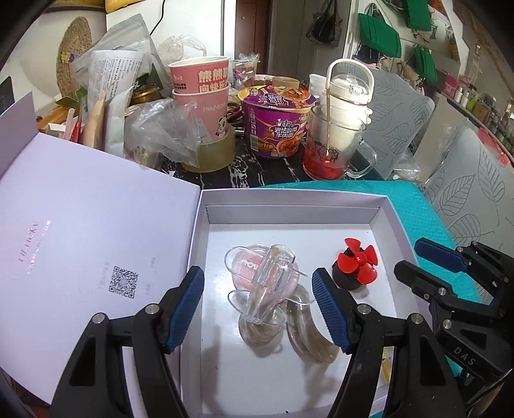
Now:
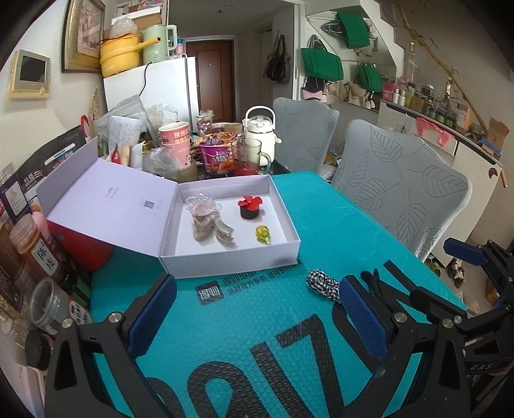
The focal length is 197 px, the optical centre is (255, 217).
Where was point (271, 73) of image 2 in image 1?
[318, 33]
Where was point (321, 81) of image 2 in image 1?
[376, 53]
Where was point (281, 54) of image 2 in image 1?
[332, 15]
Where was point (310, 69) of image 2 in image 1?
[368, 38]
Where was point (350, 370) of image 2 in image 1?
out of view
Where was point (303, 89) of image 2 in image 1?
[354, 57]
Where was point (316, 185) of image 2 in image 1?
[424, 215]
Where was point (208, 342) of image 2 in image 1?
out of view
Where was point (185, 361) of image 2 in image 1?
out of view
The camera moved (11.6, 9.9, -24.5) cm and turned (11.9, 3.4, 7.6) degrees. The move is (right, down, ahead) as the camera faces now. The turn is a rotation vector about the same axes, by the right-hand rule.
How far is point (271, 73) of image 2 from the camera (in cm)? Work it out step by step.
In image 1: (318, 33)
Lens distortion: too large to triangulate
Estimated depth ~ 180.8 cm
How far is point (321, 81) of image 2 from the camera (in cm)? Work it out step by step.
In image 1: (376, 53)
Lens distortion: too large to triangulate
Estimated depth ~ 156.2 cm
